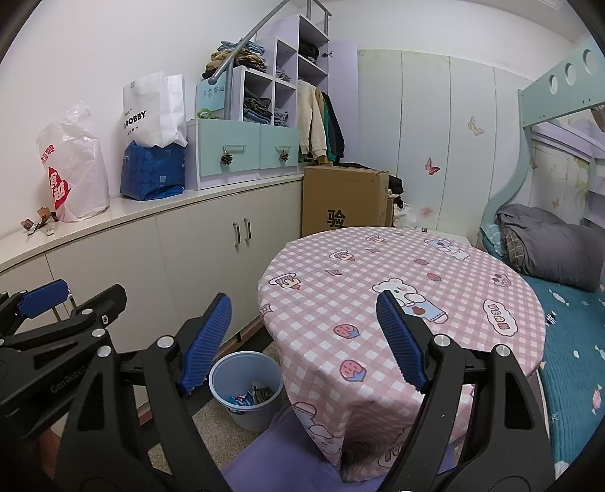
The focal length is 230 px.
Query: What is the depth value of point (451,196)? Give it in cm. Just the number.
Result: 154
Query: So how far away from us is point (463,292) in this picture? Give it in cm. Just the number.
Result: 33
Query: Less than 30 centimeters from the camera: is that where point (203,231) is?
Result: Nope.
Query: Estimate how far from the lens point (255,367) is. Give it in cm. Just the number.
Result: 74
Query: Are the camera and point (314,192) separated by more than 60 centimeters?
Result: Yep.
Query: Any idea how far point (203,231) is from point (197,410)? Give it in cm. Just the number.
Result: 74
